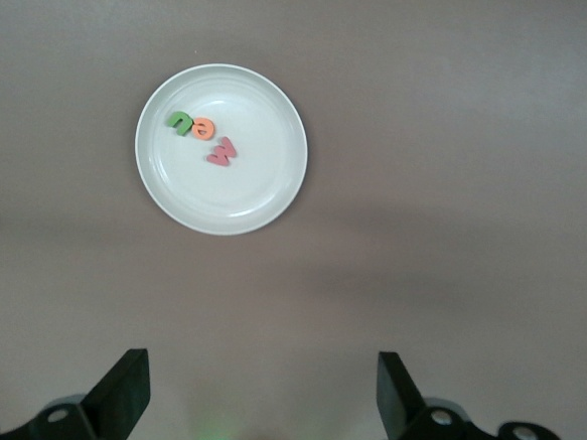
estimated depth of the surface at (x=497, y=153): 50.4 centimeters
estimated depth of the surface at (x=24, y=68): 43.4 centimeters
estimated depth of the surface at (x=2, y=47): 42.6 centimeters
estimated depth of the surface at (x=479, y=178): 51.3 centimeters
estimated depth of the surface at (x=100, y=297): 52.5 centimeters
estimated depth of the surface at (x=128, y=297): 52.8 centimeters
